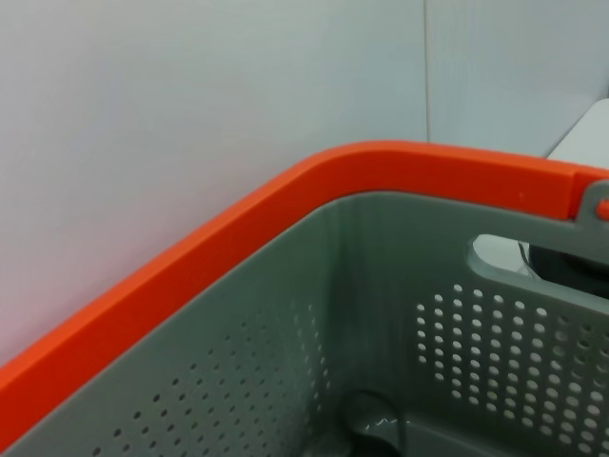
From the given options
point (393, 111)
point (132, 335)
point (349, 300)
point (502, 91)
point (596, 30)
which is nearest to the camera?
point (132, 335)

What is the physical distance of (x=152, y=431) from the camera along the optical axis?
24.7 cm

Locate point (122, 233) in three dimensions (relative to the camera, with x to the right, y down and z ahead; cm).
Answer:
(-7.4, 0.1, 24.4)

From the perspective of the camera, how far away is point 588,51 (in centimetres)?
60.0

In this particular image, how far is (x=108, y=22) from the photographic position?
8.45 inches

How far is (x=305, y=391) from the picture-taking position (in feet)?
1.07

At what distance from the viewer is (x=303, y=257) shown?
0.936ft

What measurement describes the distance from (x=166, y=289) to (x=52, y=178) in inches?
2.32

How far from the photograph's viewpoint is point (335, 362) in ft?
1.10

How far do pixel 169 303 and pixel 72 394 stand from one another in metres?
0.05

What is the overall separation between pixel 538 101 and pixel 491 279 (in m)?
0.32

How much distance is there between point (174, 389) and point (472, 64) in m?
0.32

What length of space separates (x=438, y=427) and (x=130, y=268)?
217 mm

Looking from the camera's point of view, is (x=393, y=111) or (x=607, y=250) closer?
(x=607, y=250)

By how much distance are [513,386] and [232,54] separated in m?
0.22

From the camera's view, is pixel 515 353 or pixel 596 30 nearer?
pixel 515 353

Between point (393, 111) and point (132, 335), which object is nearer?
point (132, 335)

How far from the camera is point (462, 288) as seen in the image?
0.958 ft

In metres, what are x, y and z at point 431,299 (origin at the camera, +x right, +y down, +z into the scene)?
(0.070, 0.035, 0.307)

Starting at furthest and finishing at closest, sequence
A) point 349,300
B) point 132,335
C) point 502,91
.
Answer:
point 502,91
point 349,300
point 132,335

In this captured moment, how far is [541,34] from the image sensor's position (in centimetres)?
50.2

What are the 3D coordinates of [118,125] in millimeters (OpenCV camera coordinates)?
(-71, -42, 229)

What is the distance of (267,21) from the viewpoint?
10.66 inches
